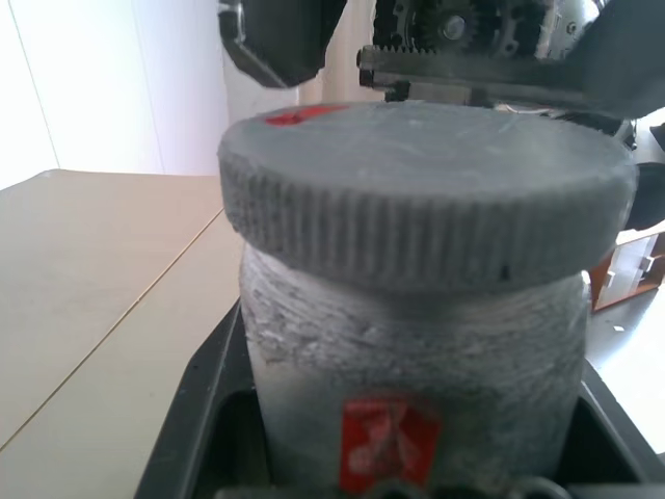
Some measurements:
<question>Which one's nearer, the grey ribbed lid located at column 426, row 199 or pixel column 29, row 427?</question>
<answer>The grey ribbed lid located at column 426, row 199, I think.</answer>
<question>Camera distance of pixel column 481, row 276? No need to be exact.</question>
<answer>52 mm, roughly.</answer>
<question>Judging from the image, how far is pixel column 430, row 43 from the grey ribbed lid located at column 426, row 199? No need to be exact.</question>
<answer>approx 88 mm</answer>
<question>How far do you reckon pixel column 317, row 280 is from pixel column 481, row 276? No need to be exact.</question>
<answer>They're about 22 mm apart.</answer>
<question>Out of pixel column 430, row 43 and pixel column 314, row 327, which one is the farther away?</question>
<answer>It would be pixel column 430, row 43.</answer>
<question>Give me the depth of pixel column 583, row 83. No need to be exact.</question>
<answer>Roughly 84 mm.</answer>
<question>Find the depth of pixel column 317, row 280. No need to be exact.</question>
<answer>The depth is 58 mm.</answer>
